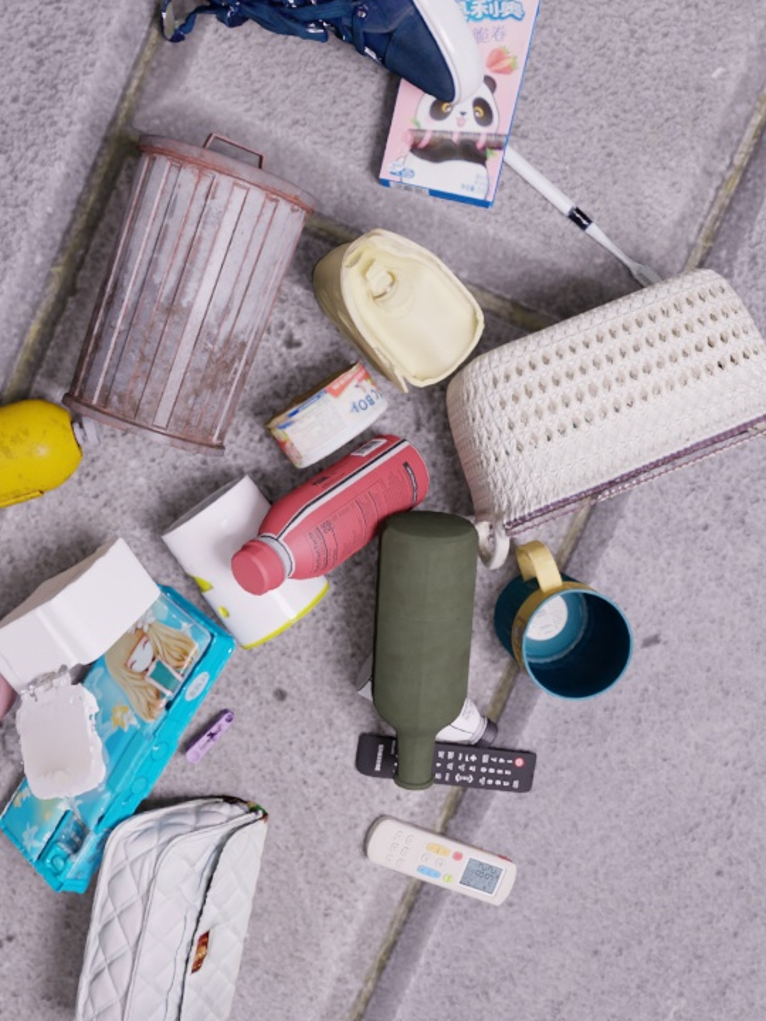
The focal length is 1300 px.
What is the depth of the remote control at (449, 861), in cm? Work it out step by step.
Opposite edges: (365, 834), (512, 887)
Real size across the line of sight ≈ 12.6 cm
Apparent size = √((512 - 365)² + (887 - 834)²) = 156 px
Depth = focal length × real size / apparent size = 1300 × 12.6 / 156 = 105.0 cm
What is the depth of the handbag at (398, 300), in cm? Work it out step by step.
Opposite edges: (336, 246), (453, 373)
Real size across the line of sight ≈ 12.5 cm
Apparent size = √((453 - 336)² + (373 - 246)²) = 173 px
Depth = focal length × real size / apparent size = 1300 × 12.5 / 173 = 93.9 cm
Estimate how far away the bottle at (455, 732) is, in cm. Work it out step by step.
Opposite edges: (359, 677), (494, 739)
Real size across the line of sight ≈ 11.6 cm
Apparent size = √((494 - 359)² + (739 - 677)²) = 149 px
Depth = focal length × real size / apparent size = 1300 × 11.6 / 149 = 101.2 cm
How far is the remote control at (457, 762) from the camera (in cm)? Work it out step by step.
Opposite edges: (355, 754), (534, 774)
Real size across the line of sight ≈ 14.4 cm
Apparent size = √((534 - 355)² + (774 - 754)²) = 180 px
Depth = focal length × real size / apparent size = 1300 × 14.4 / 180 = 104.0 cm
